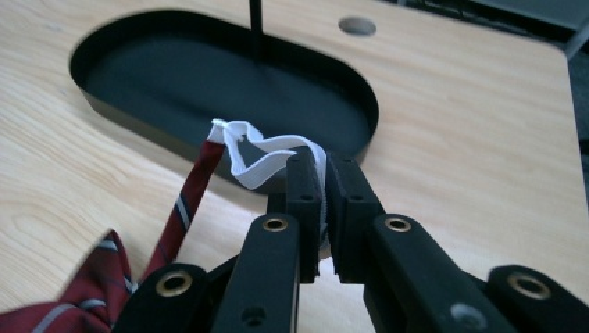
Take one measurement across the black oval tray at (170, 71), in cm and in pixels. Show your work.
Actual size ≈ 29.1 cm
Edge pixels: (77, 48), (368, 141)
Apparent size = sqrt((368 - 77)^2 + (141 - 48)^2) = 305 px
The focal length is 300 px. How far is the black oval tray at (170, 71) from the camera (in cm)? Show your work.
Distance = focal length * actual size / apparent size = 300 * 29.1 / 305 = 28.6 cm
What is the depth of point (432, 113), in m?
0.30
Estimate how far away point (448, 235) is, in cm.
21.8
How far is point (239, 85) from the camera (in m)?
0.30
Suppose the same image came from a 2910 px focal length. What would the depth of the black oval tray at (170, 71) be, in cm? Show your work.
Distance = focal length * actual size / apparent size = 2910 * 29.1 / 305 = 277.6 cm
